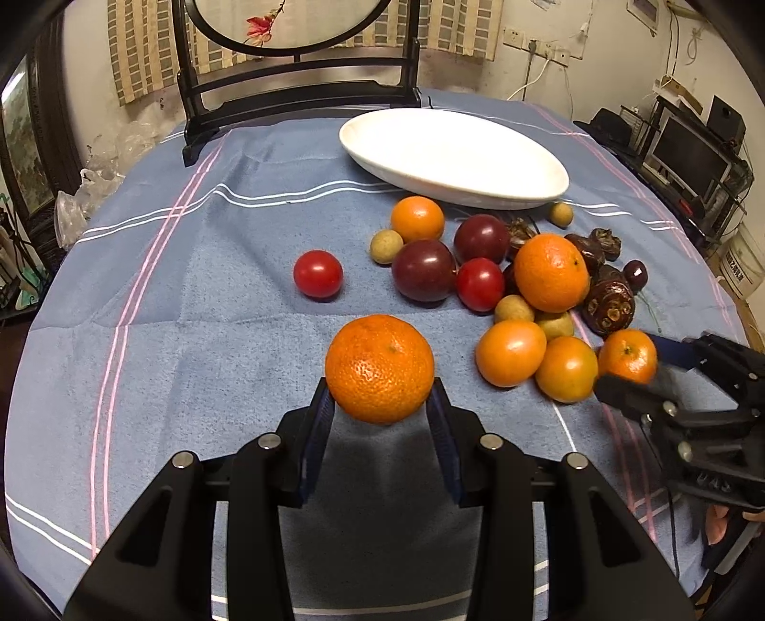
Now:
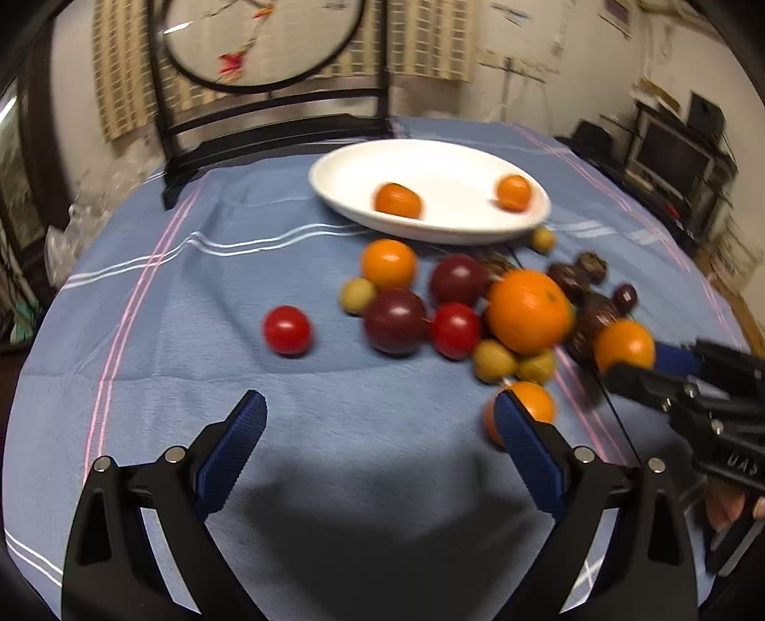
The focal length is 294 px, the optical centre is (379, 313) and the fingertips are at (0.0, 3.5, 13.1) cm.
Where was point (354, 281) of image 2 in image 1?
[383, 233]
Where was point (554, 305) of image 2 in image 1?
[577, 268]
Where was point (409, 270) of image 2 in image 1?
[439, 224]
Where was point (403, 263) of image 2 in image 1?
[432, 218]
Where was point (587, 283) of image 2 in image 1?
[601, 256]
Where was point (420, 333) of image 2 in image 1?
[447, 284]
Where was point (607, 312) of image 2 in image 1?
[619, 284]
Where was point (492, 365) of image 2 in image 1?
[514, 321]
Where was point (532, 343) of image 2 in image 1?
[556, 301]
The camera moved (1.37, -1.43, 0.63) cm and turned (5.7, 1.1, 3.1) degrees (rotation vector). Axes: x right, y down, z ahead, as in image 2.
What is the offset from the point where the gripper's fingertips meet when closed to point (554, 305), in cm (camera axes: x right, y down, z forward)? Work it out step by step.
In image 1: (577, 268)
Lens distortion: too large to triangulate
Depth ≈ 12.8 cm
Right of the camera ≈ 8.7 cm
Down from the camera ≈ -0.4 cm
Offset = (right, down, depth) - fingertips = (8.7, -0.4, 12.8) - (0.0, 3.5, 13.1) = (8.7, -3.9, -0.3) cm
Is that point where the fingertips would close? no
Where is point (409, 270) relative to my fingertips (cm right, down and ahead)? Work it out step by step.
In image 1: (439, 224)
Lens distortion: small
Corrected for the turn = (439, 224) rotated by (-5.7, -1.1, -3.1) degrees = (428, 252)
Shift in x = 428 - 409 = 19 px
Pixels from centre = 428 - 379 = 49 px
Depth = (focal length × move right - pixels from centre × move ahead) / shift = (294 × 1.37 - 49 × 0.63) / 19 = (402.78 - 30.87) / 19 = 371.91 / 19 = 19.6 cm
Right of the camera ≈ 2.1 cm
Down from the camera ≈ -3.0 cm
Offset = (right, down, depth) - fingertips = (2.1, -3.0, 19.6) - (0.0, 3.5, 13.1) = (2.1, -6.5, 6.5) cm
Is that point where the fingertips would close? no
